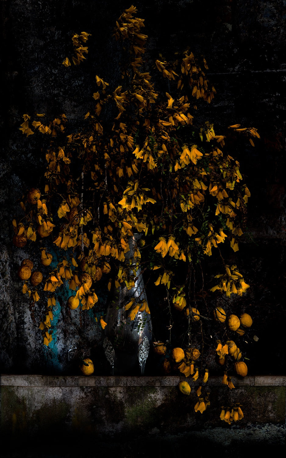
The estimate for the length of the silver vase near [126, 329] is 1.4 feet.
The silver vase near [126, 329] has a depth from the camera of 5.0 feet.
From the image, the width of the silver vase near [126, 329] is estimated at 0.4 feet.
